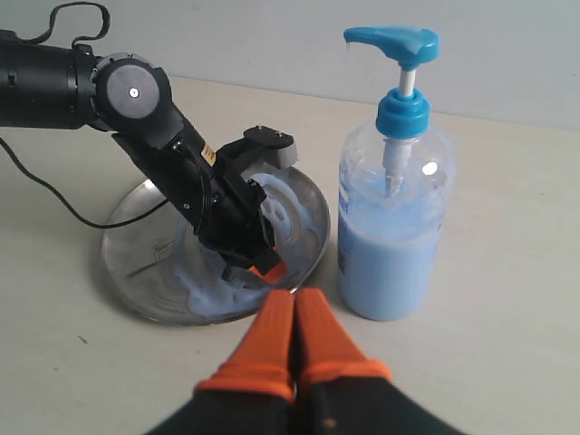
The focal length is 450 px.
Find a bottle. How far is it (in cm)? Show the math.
Pixel: (397, 162)
Opposite edges: (339, 173), (454, 174)
Apparent span = √((454 - 339)² + (174 - 173)²) = 115 px
True span ≈ 8.5 cm
Distance = focal length × true span / apparent span = 450 × 8.5 / 115 = 33.3 cm
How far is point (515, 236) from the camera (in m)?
0.483
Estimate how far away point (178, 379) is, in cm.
40.0
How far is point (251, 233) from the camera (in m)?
0.415
